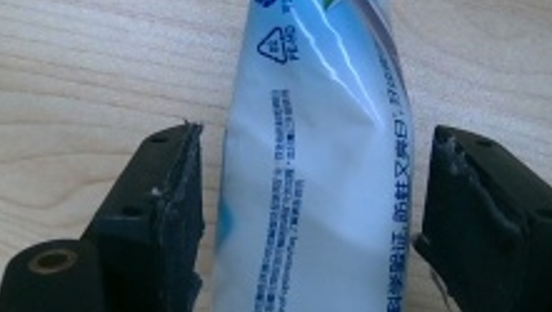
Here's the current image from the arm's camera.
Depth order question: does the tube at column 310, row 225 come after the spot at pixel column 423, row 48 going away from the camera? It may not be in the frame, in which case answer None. No
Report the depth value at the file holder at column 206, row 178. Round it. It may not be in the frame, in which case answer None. None
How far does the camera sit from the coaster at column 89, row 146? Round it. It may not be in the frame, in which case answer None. None
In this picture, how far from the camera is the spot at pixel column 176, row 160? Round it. 9 centimeters
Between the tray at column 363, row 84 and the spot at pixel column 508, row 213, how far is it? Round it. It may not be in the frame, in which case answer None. None
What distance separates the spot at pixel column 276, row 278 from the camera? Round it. 8 centimeters
